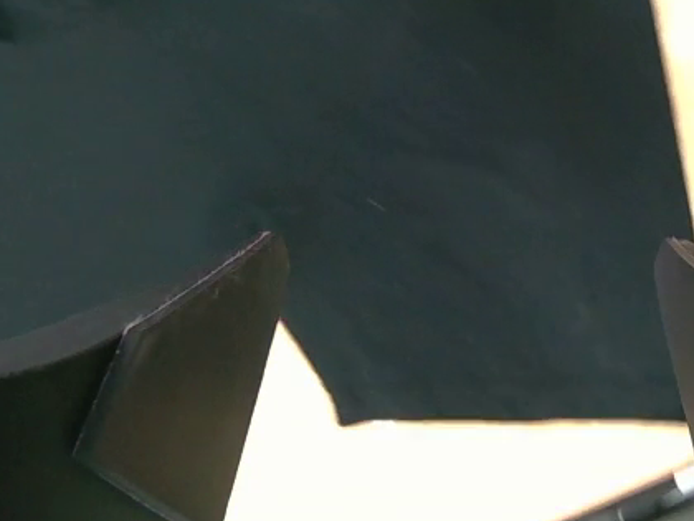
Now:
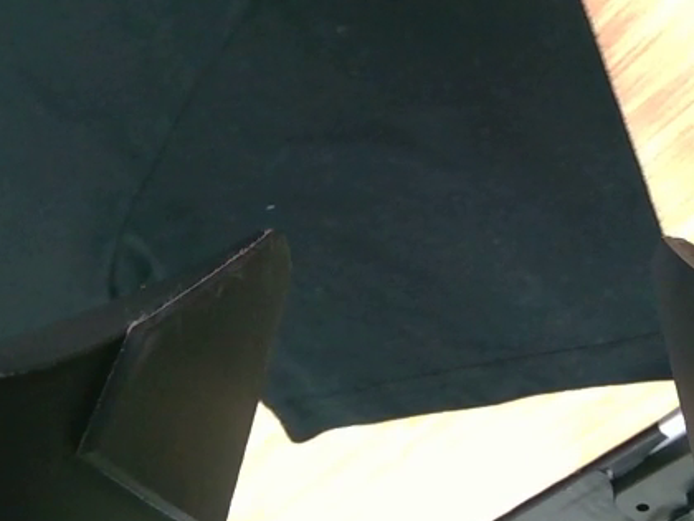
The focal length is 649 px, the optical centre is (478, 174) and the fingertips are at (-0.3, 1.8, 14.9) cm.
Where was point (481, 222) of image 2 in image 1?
[550, 249]
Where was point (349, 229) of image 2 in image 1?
[436, 235]
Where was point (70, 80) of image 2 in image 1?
[247, 72]
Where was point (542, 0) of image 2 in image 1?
[635, 71]
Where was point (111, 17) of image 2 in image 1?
[294, 28]
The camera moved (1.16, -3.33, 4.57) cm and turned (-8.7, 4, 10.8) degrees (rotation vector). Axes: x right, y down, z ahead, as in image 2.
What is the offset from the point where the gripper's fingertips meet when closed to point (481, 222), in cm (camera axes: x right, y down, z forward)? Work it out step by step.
Match in image 1: (550, 249)
Lens distortion: small
Without the rotation = (550, 249) rotated by (8.7, -4, -10.8) degrees = (508, 140)
Shift in y = 140 - 222 = -82 px
Pixels from centre = 140 - 174 = -34 px
Depth = (focal length * move down - pixels from centre * move ahead) / shift = (649 * (-3.33) - (-34) * 4.57) / (-82) = (-2161.17 - (-155.38)) / (-82) = -2005.79 / (-82) = 24.5 cm
Right of the camera = (x - centre x) * depth / focal length = (481 - 478) * 24.5 / 649 = 0.1 cm
Down from the camera = (y - centre y) * depth / focal length = (222 - 174) * 24.5 / 649 = 1.8 cm
Offset = (right, down, depth) - fingertips = (0.1, 1.8, 24.5) - (-0.3, 1.8, 14.9) = (0.4, 0.0, 9.6) cm
Between the fingers? no
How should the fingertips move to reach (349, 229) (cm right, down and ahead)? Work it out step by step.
Match in image 1: (436, 235)
Lens distortion: small
Without the rotation = (436, 235) rotated by (8.7, -4, -10.8) degrees = (394, 148)
Shift in y = 148 - 229 = -81 px
Pixels from centre = 148 - 174 = -26 px
Depth = (focal length * move down - pixels from centre * move ahead) / shift = (649 * (-3.33) - (-26) * 4.57) / (-81) = (-2161.17 - (-118.82)) / (-81) = -2042.35 / (-81) = 25.2 cm
Right of the camera = (x - centre x) * depth / focal length = (349 - 478) * 25.2 / 649 = -5.0 cm
Down from the camera = (y - centre y) * depth / focal length = (229 - 174) * 25.2 / 649 = 2.1 cm
Offset = (right, down, depth) - fingertips = (-5.0, 2.1, 25.2) - (-0.3, 1.8, 14.9) = (-4.7, 0.3, 10.3) cm
Between the fingers? no
